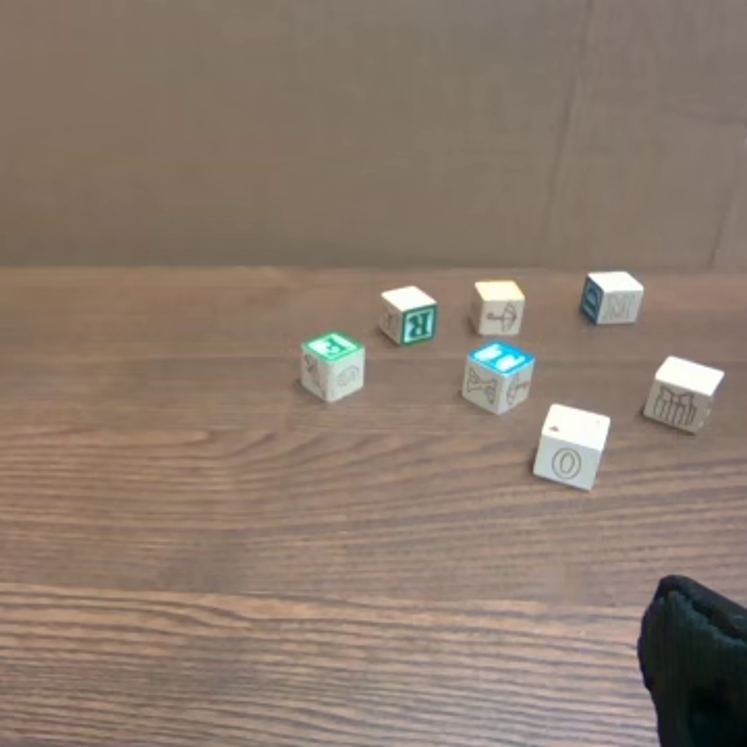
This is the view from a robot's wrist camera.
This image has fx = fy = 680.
To fit around the blue-faced cube at pixel (499, 364), the fingers should spread 0.039 m.
Between the pale line-marked cube at pixel (573, 438) and the blue H-marked wooden cube at pixel (615, 291), the greater distance from the camera belongs to the blue H-marked wooden cube.
Measured from the camera, the blue-faced cube at pixel (499, 364) is 0.403 m away.
